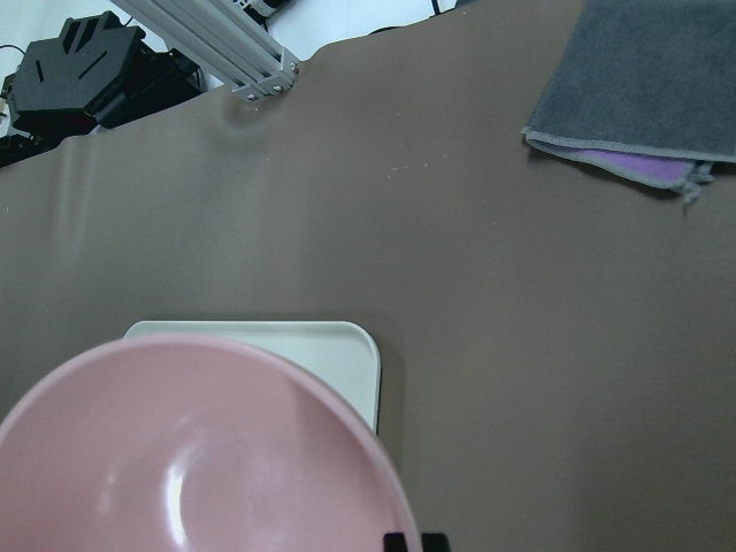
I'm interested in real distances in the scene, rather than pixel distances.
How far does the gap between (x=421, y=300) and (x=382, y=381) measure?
0.222 ft

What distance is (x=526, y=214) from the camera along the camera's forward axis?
37.4 cm

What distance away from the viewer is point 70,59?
0.727 m

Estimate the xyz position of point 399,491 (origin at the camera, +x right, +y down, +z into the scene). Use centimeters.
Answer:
(0.9, 6.3, 15.3)

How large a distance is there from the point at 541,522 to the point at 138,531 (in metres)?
0.238

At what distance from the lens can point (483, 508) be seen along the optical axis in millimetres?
344

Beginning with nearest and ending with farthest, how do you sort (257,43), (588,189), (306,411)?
(306,411) < (588,189) < (257,43)

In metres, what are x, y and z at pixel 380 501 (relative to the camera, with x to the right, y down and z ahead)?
(0.003, 0.074, 0.173)

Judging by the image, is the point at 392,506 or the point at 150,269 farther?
the point at 150,269

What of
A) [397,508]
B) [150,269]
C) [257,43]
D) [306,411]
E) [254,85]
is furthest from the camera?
[150,269]

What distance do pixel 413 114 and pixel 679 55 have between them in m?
0.192

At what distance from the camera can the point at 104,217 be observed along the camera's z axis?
2.099 ft

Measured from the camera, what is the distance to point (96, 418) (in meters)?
0.185

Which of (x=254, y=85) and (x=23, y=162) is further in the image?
(x=23, y=162)

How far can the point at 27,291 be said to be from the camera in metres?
0.693

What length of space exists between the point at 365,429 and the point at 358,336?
257 millimetres

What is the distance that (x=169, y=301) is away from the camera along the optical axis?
0.546 metres

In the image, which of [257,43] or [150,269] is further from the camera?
[150,269]

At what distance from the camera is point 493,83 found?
0.410 metres

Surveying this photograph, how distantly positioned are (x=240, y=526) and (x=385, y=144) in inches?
13.00

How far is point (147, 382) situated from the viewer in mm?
184

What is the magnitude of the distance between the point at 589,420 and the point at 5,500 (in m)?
0.296

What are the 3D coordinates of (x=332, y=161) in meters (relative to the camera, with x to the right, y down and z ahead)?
(-0.033, -0.101, 0.475)
